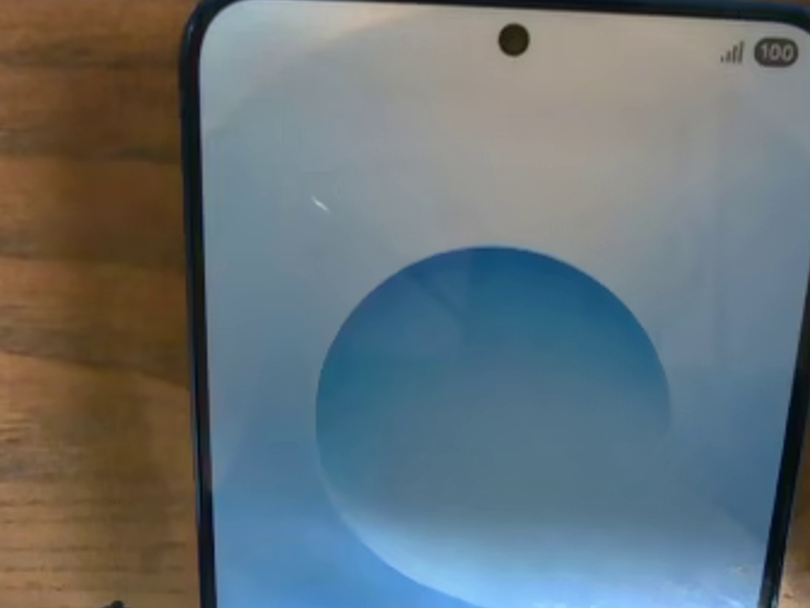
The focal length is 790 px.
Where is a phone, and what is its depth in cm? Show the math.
Pixel: (512, 172)
Opposite edges: (196, 405), (806, 405)
Span in the image = 806 - 196 = 610 px
True span: about 7.5 cm
Distance from the camera = focal length * true span / span in the image = 790 * 7.5 / 610 = 9.7 cm
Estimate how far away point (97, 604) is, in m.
0.11
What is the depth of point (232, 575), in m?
0.10
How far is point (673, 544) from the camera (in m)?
0.10
